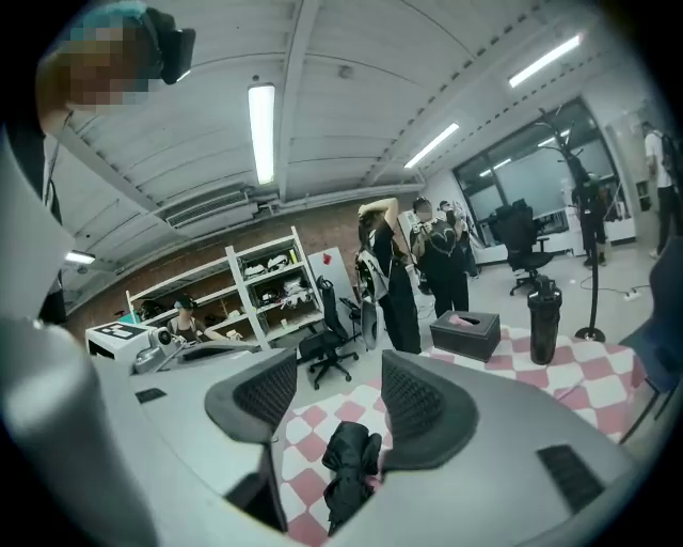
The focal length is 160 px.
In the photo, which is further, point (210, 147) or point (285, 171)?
point (285, 171)

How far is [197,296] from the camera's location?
7.817 ft

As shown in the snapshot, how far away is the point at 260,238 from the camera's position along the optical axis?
287.0 centimetres

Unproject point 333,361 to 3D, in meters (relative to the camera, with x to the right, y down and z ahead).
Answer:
(-0.087, 1.075, 1.771)

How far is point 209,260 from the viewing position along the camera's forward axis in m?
2.528

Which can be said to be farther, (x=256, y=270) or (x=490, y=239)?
(x=490, y=239)

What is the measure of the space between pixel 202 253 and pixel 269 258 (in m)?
1.348

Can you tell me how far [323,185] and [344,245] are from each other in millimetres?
1354

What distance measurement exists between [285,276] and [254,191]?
1586 mm

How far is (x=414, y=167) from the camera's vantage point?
342.0 centimetres

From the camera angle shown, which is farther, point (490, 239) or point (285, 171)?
point (490, 239)

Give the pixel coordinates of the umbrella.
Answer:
[351, 463]

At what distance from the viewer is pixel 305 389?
5.656 ft

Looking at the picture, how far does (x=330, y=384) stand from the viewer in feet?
5.569

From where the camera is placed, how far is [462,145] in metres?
2.662

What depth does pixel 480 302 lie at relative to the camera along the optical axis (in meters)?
2.059

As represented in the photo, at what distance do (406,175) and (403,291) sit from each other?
153.84 inches

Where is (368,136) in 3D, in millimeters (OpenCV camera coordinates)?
(430, -2081, 2040)
